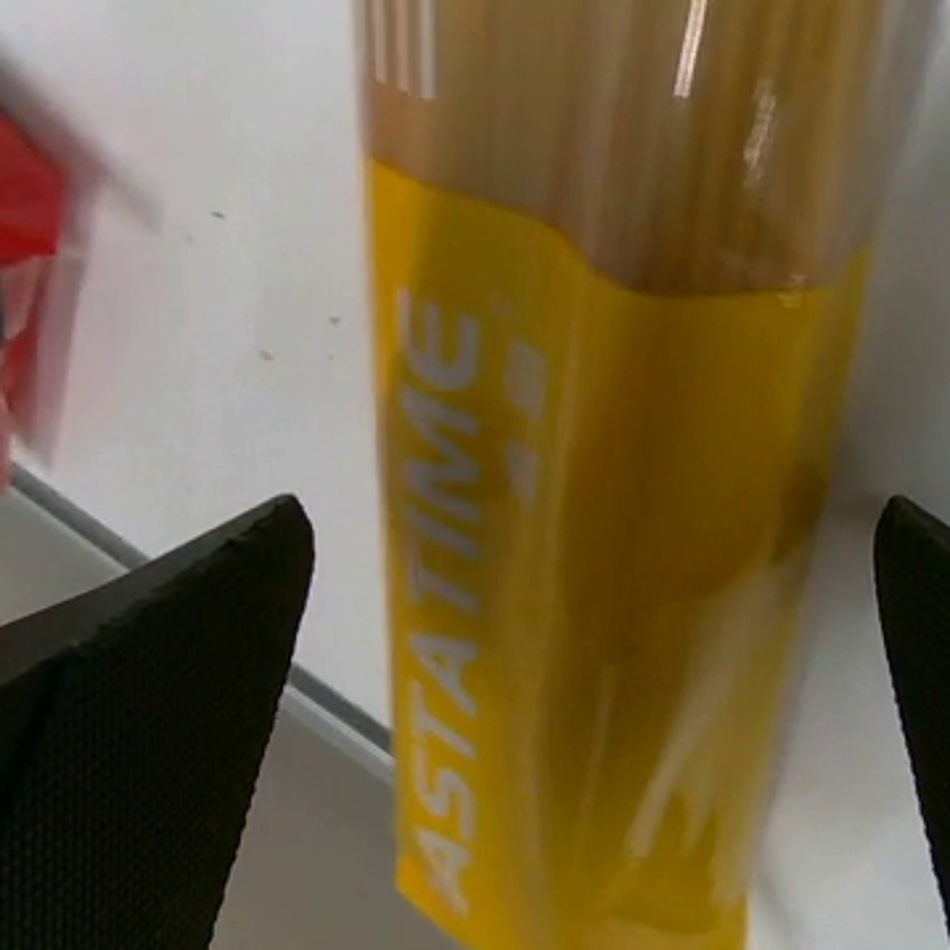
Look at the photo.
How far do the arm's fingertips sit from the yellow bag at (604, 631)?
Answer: The distance separating the yellow bag at (604, 631) from the fingertips is 0.019 m.
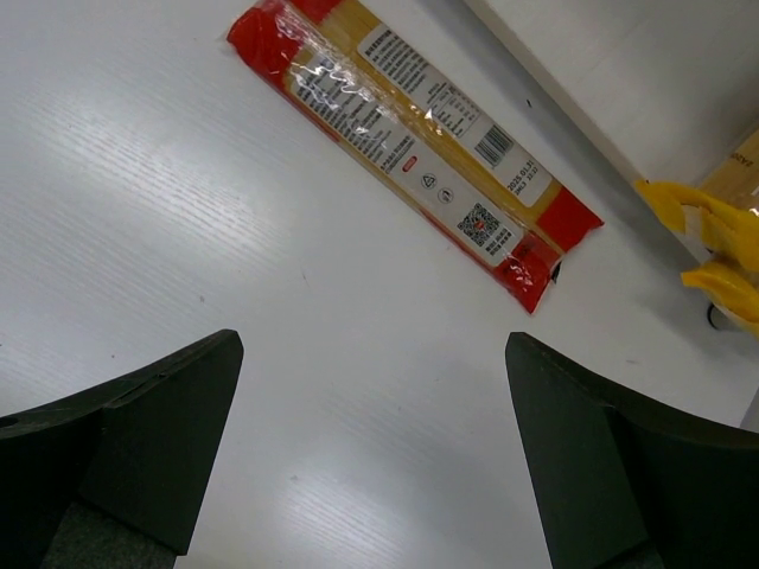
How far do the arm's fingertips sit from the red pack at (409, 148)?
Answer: The distance separating the red pack at (409, 148) from the fingertips is 0.204 m.
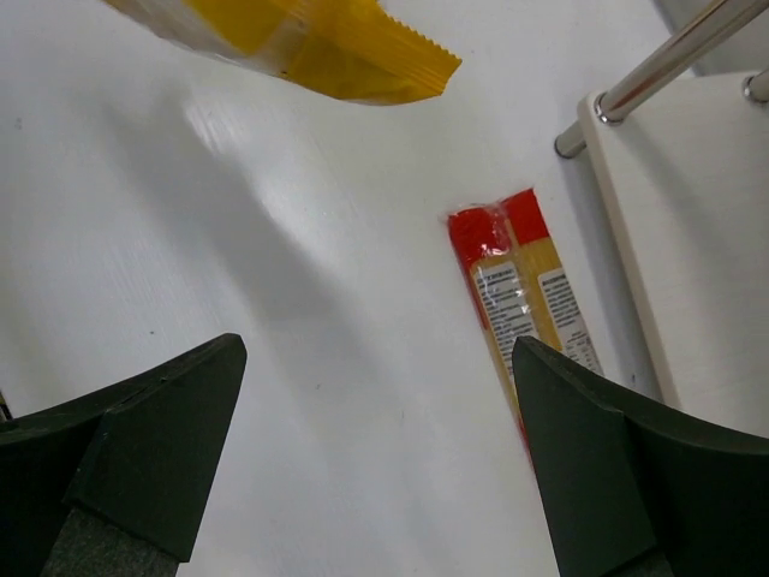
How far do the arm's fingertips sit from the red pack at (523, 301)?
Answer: The distance separating the red pack at (523, 301) from the fingertips is 0.267 m.
